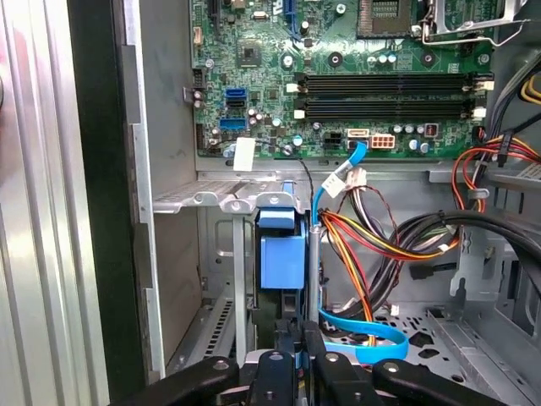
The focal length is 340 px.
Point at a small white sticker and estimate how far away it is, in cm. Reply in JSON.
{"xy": [243, 162], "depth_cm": 23.2}
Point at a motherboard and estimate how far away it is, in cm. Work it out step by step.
Location: (313, 78)
Edge pixels: (193, 79), (492, 79)
Apparent size = 492 - 193 = 299 px
True size ≈ 23.5 cm
Distance from the camera = focal length * true size / apparent size = 340 * 23.5 / 299 = 26.7 cm
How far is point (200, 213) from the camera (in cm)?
31.8
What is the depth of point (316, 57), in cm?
27.3
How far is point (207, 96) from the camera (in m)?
0.284
